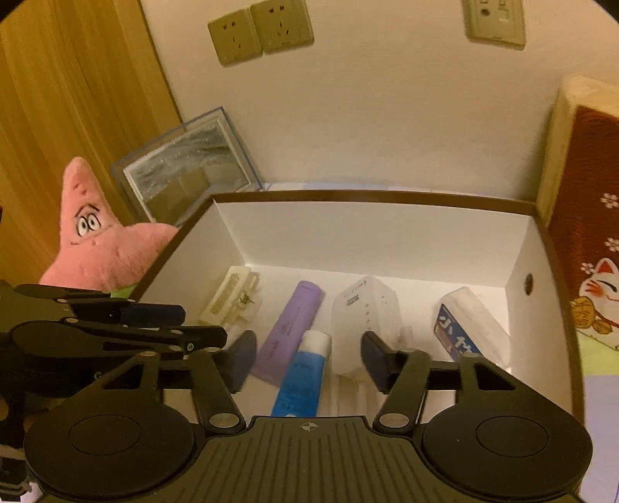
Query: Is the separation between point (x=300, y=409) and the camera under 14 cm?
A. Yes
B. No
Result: B. No
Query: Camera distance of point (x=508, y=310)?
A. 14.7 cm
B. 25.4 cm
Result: B. 25.4 cm
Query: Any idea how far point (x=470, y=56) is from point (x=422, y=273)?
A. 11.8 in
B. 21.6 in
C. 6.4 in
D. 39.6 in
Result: A. 11.8 in
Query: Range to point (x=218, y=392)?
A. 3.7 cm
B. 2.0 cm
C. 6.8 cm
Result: C. 6.8 cm
